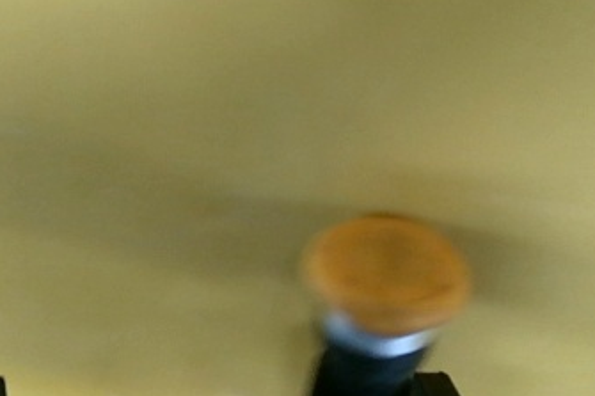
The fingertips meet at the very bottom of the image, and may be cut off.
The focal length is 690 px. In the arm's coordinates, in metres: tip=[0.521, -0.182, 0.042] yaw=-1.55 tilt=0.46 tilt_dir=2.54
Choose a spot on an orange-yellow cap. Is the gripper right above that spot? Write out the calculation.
Orange-yellow cap: at (382, 285)
Spot straight below the gripper: (260, 269)
Offset right in the image ≈ 0.036 m
Offset up in the image ≈ 0.019 m (measured in the arm's xy plane; from this camera angle, the point appears below the landing spot)
Image right, in the arm's axes = (cos(yaw), sin(yaw)) = (cos(-1.55), sin(-1.55)) = (0.021, -1.000)
Image up, in the arm's axes = (-sin(yaw), cos(yaw)) = (1.000, 0.021)
Move = offset right × image right + offset up × image up = 0.036 × (0.021, -1.000) + 0.019 × (1.000, 0.021) = (0.020, -0.036) m
Goal = tip + move = (0.521, -0.182) + (0.020, -0.036) = (0.541, -0.218) m
Distance to move = √(0.020² + (-0.036)²) = 0.041 m
Lined up (within 0.02 m)? 0.041 ≥ 0.02, so no
